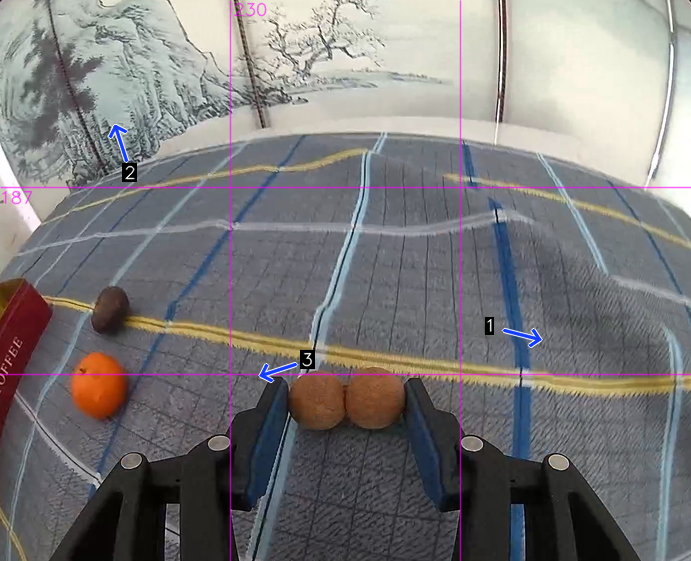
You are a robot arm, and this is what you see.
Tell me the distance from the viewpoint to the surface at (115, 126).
538 millimeters
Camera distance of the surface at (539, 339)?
139 millimeters
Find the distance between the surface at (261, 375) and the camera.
144 millimeters
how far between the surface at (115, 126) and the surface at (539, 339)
901 millimeters
